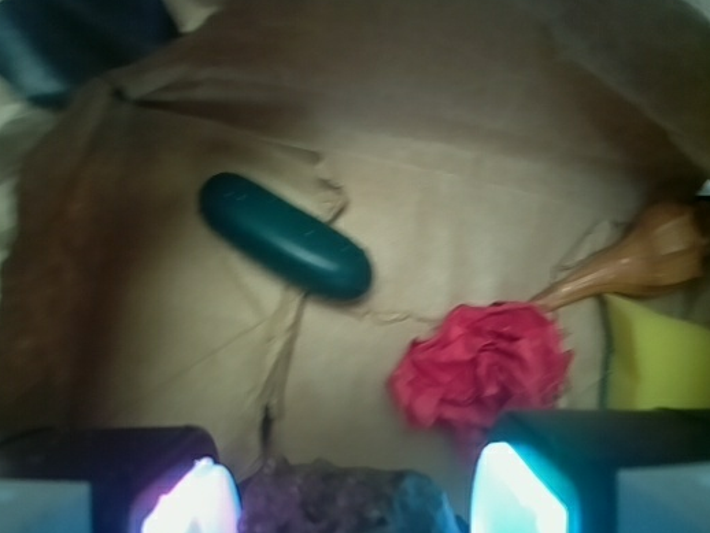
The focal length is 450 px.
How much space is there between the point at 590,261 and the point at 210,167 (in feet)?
0.49

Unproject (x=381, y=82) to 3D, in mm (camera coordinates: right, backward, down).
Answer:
(10, -172, -69)

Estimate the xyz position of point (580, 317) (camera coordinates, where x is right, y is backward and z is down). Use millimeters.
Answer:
(88, -177, 20)

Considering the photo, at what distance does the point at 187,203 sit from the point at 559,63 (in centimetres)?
14.3

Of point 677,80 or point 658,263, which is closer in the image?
point 677,80

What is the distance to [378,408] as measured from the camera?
17.5cm

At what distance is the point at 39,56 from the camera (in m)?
0.08

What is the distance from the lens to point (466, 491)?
172 mm

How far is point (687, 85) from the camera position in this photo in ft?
0.37

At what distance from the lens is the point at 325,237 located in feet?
0.55

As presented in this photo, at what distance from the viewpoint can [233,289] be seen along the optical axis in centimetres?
17.5

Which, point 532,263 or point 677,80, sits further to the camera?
point 532,263

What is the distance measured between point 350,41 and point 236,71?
0.04 m

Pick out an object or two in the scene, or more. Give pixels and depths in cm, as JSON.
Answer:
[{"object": "dark green oblong capsule", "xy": [283, 233], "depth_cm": 16.4}, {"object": "crumpled red flower", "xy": [481, 366], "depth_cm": 14.6}, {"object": "tan spiral seashell", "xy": [643, 255], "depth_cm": 16.2}, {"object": "yellow sponge", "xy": [670, 366], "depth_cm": 15.0}]

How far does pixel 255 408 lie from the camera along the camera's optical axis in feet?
0.56

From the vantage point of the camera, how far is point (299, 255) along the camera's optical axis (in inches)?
6.48

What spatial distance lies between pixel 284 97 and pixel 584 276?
134mm
